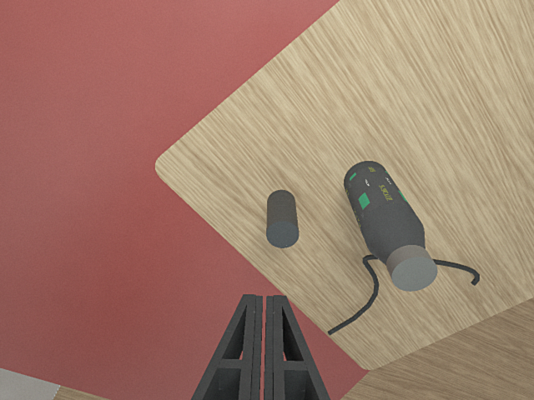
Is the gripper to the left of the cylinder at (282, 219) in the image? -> Yes.
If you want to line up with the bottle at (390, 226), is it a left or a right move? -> I'm going with right.
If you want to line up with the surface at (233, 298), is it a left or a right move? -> The surface at (233, 298)? left.
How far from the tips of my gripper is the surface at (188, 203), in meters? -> 0.281 meters away.
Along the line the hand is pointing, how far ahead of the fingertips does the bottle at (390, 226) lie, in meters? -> 0.139 meters in the pointing direction.
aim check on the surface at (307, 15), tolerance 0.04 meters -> No.
